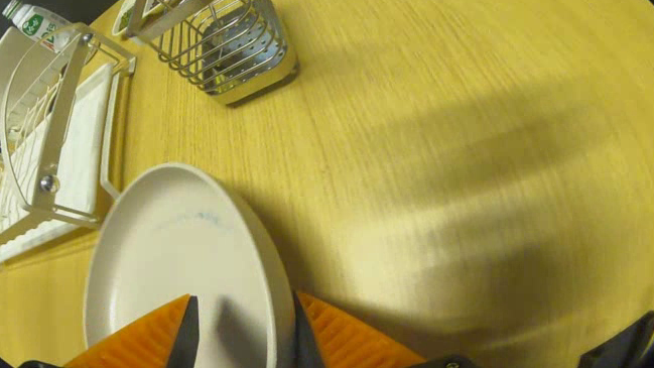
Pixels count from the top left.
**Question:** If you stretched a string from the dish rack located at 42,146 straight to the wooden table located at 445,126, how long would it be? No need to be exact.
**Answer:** about 11 inches

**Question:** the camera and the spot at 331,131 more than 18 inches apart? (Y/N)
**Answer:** N

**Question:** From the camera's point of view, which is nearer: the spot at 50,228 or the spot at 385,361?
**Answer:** the spot at 385,361

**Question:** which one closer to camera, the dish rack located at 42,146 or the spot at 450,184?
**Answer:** the spot at 450,184

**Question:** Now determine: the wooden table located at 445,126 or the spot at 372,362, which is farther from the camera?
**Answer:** the wooden table located at 445,126

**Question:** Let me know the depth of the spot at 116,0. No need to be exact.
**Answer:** about 21 inches

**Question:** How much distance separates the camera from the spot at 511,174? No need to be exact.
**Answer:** about 6 inches

